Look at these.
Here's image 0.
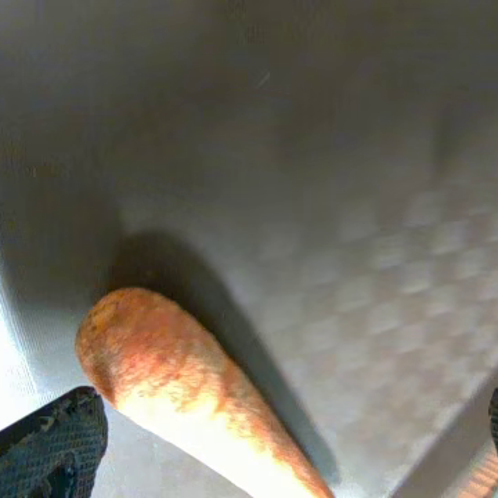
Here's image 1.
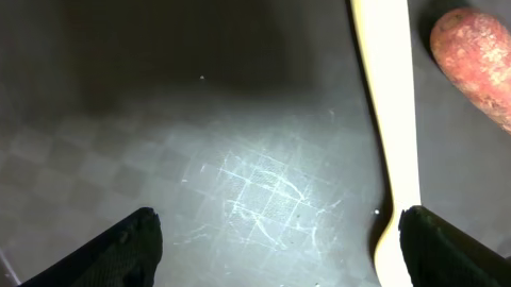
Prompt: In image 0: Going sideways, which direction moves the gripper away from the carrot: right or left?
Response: right

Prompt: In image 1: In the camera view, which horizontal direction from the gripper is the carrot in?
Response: right

